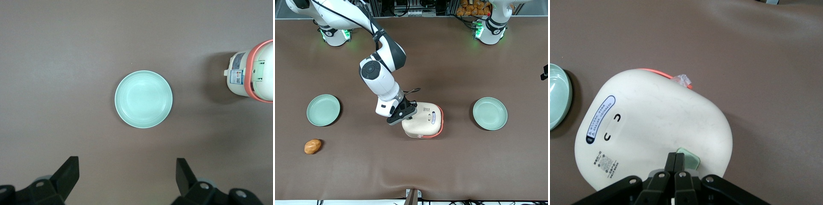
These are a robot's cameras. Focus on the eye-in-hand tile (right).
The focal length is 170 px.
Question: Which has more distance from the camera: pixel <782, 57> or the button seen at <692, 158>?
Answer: pixel <782, 57>

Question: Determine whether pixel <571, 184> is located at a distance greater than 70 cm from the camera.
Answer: nope

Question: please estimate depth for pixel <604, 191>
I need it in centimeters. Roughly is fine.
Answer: approx. 9 cm

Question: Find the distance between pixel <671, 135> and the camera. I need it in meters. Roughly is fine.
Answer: approx. 0.17 m

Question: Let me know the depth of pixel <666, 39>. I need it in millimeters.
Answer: approx. 394 mm

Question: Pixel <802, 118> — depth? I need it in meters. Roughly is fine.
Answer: approx. 0.31 m

